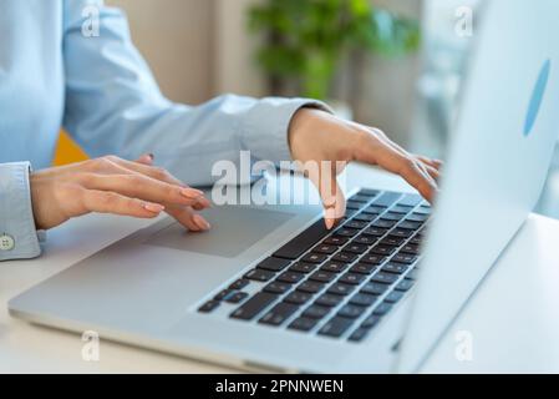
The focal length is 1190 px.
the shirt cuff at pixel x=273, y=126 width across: 75 millimeters
